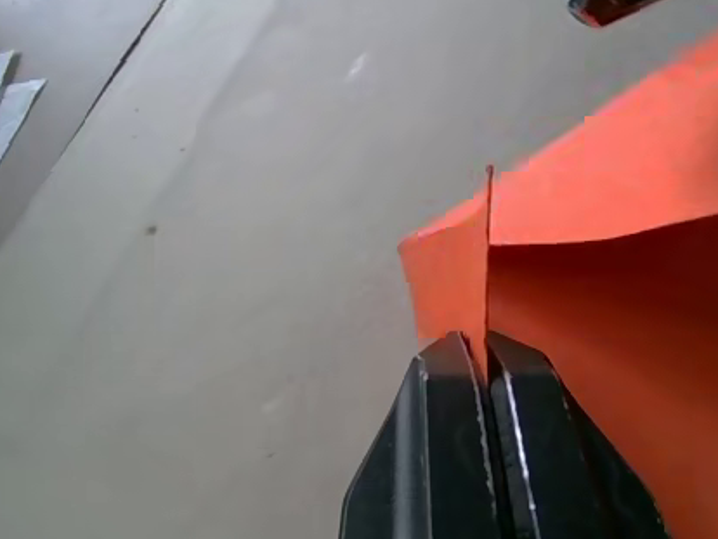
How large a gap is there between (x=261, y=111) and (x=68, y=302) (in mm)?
73

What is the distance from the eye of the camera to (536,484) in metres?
0.060

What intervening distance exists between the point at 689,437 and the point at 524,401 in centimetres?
3.6

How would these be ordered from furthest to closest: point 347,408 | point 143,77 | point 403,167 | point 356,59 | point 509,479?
point 143,77 → point 356,59 → point 403,167 → point 347,408 → point 509,479

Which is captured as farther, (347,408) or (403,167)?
(403,167)

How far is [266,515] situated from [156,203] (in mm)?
102

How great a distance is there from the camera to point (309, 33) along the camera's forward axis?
0.680ft

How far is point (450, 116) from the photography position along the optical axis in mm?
160

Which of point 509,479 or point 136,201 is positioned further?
point 136,201

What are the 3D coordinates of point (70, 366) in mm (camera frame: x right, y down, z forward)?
(-71, 24, 173)

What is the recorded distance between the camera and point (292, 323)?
0.149m

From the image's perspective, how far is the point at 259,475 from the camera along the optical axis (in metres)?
0.131

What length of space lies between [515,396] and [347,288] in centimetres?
7.9

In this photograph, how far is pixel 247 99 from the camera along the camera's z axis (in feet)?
0.667

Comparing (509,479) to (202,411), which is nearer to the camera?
(509,479)

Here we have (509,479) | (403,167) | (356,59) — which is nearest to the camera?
(509,479)

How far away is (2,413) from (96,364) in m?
0.029

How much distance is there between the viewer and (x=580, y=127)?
0.136m

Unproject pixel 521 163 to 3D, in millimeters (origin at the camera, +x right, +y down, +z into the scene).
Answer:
(34, -22, 140)

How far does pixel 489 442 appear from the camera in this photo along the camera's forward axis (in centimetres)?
6.6

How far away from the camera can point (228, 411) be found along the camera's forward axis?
144 mm

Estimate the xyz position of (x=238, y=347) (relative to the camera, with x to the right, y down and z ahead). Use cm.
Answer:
(-2.6, 1.7, 15.2)

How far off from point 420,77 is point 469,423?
124mm
